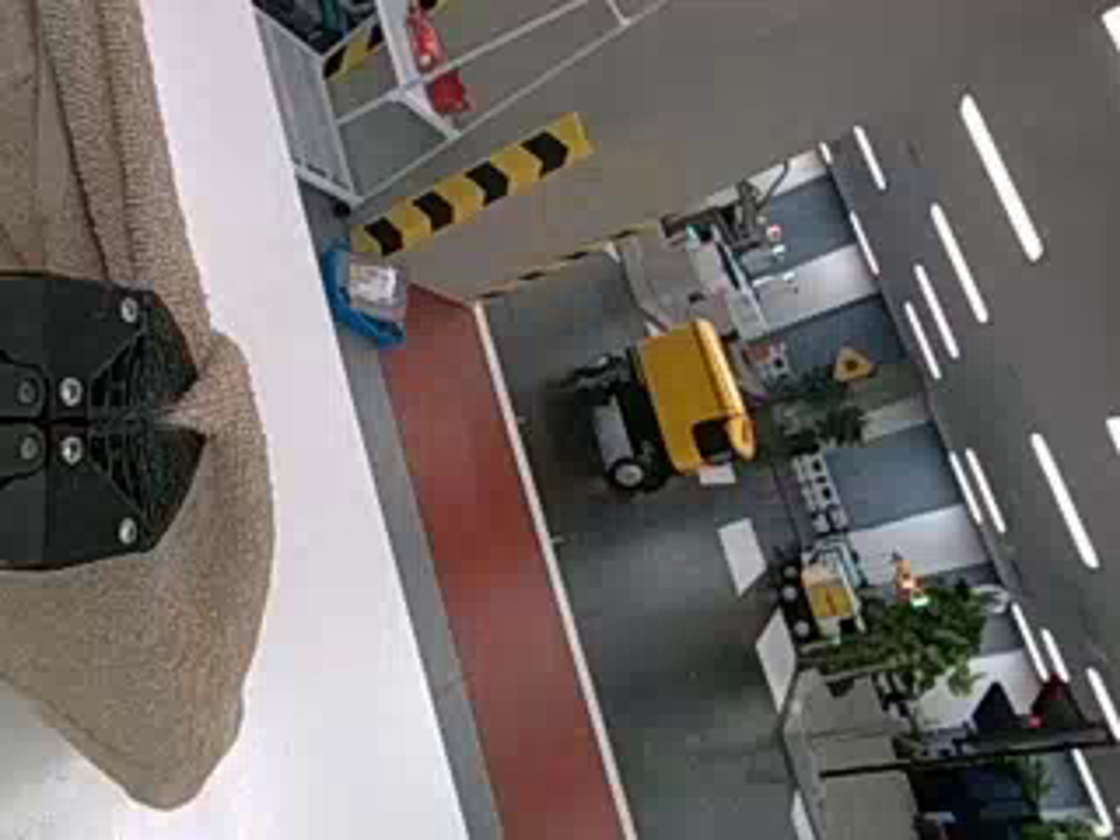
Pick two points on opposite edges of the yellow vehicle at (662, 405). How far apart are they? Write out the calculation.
True span ≈ 71.9 cm
Endpoints: (640, 345), (687, 473)
Apparent span = √((687 − 640)² + (473 − 345)²) = 136 px
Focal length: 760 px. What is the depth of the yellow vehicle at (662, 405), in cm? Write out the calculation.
Depth = focal length × true span / apparent span = 760 × 71.9 / 136 = 401.8 cm
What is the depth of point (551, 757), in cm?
247.2
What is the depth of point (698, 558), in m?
5.357
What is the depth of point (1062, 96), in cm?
396.0
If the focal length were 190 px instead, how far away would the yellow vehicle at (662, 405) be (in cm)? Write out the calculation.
Depth = focal length × true span / apparent span = 190 × 71.9 / 136 = 100.4 cm
